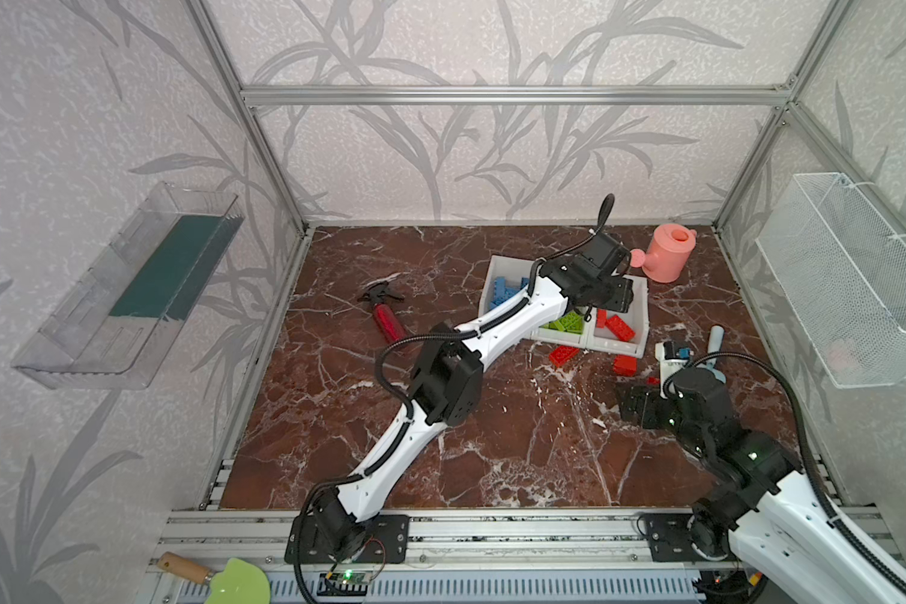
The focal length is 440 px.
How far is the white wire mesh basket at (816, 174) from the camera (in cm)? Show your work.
Endpoints: (789, 176), (842, 172)
Real span ≈ 10.1 cm
Apparent span = √((842 − 789)² + (176 − 172)²) = 53 px
Depth = focal length × real span ÷ apparent span = 440 × 10.1 ÷ 53 = 83.8 cm
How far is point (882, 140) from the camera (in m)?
0.78
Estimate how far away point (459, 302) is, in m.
1.07
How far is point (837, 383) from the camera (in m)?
0.72
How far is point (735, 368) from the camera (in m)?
0.96
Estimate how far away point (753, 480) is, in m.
0.54
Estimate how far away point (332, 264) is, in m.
1.15
